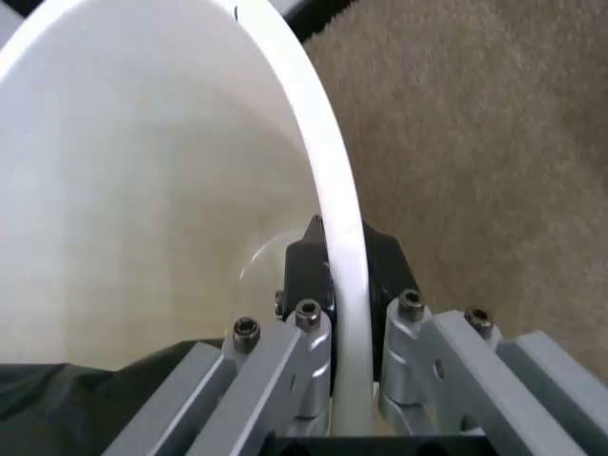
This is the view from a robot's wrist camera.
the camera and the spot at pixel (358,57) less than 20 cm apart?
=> no
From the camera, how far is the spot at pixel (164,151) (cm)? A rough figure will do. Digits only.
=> 21
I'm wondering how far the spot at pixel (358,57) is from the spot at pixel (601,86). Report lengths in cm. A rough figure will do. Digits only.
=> 28
